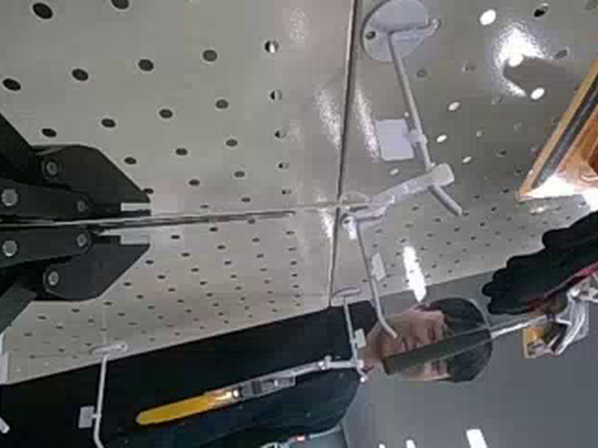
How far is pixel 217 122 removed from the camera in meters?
0.224

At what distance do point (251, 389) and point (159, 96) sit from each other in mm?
330

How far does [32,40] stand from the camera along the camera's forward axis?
16.8cm

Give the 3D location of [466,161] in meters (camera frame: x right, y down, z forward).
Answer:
(0.128, -0.048, 0.305)

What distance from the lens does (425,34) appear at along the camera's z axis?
7.84 inches

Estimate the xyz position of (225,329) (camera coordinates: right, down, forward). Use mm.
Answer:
(-90, 130, 500)

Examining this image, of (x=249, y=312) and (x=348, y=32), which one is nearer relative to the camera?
(x=348, y=32)

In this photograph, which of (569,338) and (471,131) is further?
(569,338)

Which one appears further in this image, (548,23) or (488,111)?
(488,111)

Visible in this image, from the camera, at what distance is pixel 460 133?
0.275 meters

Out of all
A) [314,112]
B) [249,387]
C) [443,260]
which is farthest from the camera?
[443,260]

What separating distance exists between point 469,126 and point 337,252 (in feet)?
0.562

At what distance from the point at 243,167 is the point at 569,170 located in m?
0.176

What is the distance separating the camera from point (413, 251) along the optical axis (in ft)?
1.388

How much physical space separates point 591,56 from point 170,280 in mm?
352

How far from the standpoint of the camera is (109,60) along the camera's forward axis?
0.596ft

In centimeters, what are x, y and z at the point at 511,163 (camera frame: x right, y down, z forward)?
(17.1, -4.9, 31.9)

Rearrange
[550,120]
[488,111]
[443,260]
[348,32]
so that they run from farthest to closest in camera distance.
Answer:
[443,260]
[550,120]
[488,111]
[348,32]

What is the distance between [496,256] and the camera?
1.613 ft

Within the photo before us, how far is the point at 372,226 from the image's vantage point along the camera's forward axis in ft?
1.180

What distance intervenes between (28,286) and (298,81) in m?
0.157

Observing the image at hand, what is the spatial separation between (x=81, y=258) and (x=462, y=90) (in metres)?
0.223

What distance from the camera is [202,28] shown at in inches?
6.99
